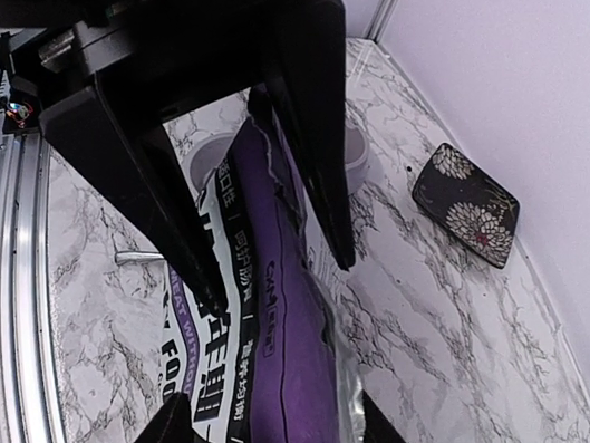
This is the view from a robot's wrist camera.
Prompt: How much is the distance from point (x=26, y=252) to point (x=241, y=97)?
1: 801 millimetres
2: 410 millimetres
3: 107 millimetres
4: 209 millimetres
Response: 2

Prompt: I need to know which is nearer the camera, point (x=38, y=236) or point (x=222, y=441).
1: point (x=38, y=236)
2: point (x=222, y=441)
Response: 2

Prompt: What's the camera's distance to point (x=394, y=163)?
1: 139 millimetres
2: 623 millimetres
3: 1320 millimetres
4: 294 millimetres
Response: 2

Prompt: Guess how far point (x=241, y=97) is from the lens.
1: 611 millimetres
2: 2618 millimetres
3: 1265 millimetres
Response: 1

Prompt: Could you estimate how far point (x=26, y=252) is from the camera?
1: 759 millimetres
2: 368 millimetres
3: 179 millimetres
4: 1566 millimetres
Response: 2

